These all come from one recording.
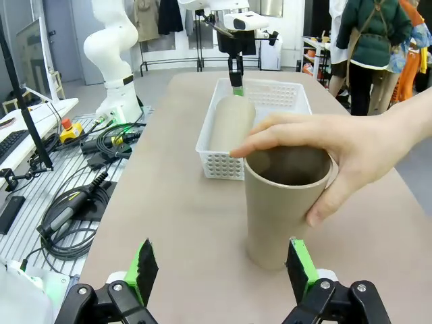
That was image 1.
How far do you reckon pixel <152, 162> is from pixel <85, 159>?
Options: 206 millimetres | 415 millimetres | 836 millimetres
415 millimetres
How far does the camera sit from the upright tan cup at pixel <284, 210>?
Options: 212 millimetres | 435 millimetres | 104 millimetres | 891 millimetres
212 millimetres
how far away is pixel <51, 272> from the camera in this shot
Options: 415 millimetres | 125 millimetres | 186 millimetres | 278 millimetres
415 millimetres
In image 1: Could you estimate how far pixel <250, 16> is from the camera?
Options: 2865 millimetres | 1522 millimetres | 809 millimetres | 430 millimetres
430 millimetres
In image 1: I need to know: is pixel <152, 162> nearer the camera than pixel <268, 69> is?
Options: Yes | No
Yes
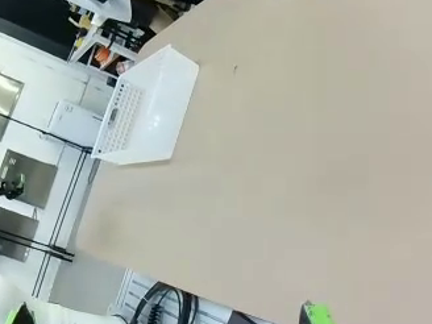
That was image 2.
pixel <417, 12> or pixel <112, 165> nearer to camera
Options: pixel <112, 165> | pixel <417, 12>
pixel <417, 12>
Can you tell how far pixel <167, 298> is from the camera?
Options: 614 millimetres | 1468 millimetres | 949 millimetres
949 millimetres
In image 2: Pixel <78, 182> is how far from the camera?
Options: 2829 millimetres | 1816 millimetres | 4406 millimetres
4406 millimetres
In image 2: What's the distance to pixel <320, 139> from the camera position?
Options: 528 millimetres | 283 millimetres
528 millimetres
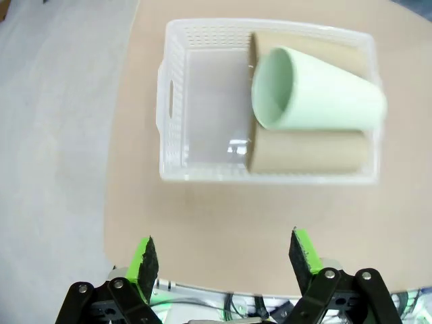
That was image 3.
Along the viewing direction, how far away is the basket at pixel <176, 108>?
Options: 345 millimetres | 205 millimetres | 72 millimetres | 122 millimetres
345 millimetres
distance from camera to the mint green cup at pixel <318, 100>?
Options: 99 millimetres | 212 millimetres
212 millimetres
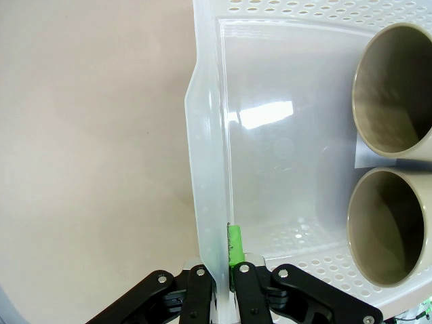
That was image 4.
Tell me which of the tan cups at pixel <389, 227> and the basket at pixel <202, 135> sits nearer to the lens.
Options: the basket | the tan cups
the basket
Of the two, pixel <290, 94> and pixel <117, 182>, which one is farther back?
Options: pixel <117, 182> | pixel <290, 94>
pixel <117, 182>
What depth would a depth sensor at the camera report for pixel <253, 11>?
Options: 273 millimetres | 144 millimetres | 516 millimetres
144 millimetres
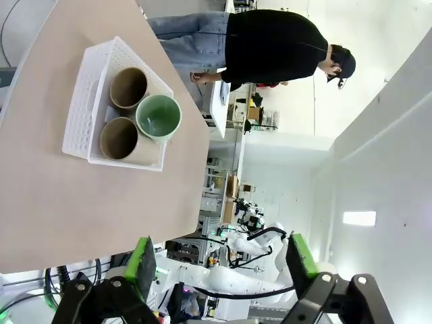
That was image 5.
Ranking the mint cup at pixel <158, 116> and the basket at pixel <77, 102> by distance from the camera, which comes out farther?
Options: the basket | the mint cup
the mint cup
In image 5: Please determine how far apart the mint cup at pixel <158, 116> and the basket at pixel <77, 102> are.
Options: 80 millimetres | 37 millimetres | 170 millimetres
170 millimetres
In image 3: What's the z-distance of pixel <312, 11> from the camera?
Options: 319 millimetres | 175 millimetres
319 millimetres
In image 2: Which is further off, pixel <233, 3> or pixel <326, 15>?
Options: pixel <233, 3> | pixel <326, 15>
pixel <233, 3>
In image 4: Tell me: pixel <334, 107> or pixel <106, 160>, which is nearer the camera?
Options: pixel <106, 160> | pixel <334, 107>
pixel <334, 107>
